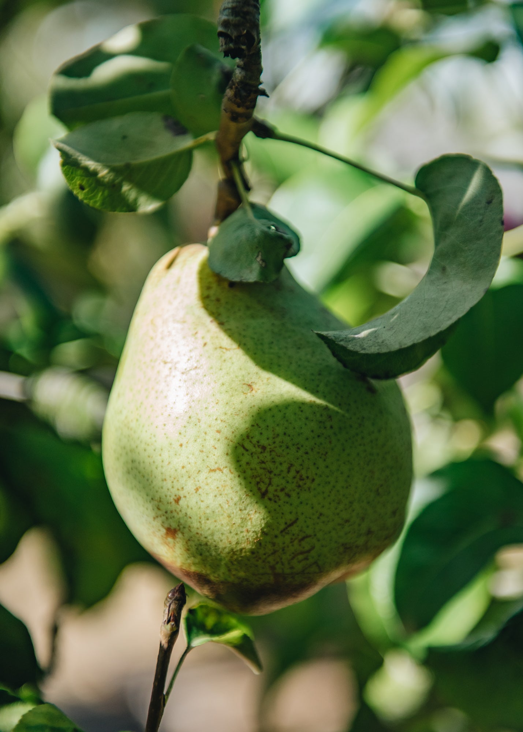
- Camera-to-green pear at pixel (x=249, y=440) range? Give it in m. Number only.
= 0.216
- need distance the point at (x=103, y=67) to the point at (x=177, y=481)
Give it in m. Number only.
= 0.123
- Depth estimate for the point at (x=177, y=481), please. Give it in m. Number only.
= 0.218
